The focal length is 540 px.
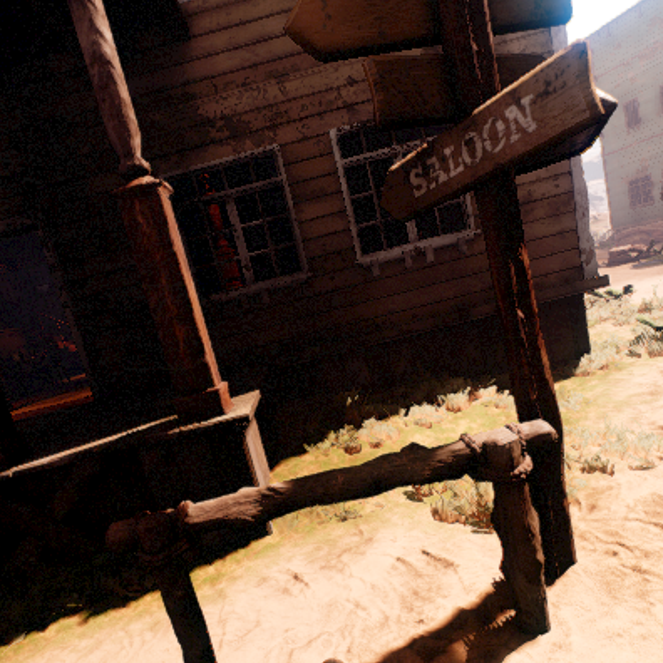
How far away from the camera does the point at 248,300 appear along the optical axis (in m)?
6.53

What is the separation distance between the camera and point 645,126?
30.3 m

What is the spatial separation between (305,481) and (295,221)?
463 centimetres

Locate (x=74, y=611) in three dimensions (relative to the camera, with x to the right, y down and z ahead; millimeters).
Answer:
(-1749, 1906, 3315)

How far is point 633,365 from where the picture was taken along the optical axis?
6.31 meters

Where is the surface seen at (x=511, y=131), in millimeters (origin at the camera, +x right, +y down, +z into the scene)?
(701, -762, 2293)

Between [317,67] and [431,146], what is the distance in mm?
4357

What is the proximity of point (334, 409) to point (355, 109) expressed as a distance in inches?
134

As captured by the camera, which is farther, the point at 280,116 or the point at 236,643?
the point at 280,116

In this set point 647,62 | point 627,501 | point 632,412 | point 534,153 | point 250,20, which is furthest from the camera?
point 647,62

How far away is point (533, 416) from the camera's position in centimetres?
254

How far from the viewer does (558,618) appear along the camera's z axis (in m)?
2.31

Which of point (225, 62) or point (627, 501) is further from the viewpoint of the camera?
point (225, 62)

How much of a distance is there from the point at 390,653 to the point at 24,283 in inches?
754

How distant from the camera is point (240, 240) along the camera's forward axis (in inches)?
257

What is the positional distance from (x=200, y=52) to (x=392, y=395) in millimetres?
4343

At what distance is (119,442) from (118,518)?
30.2 inches

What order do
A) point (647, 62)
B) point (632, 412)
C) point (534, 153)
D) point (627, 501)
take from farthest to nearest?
point (647, 62)
point (632, 412)
point (627, 501)
point (534, 153)

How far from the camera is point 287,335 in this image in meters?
6.59

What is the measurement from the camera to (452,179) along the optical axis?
2.58m

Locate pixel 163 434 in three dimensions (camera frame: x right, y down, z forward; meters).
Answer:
(-1.18, 0.73, 3.63)

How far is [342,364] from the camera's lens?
6768 mm

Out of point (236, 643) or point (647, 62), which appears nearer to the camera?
point (236, 643)
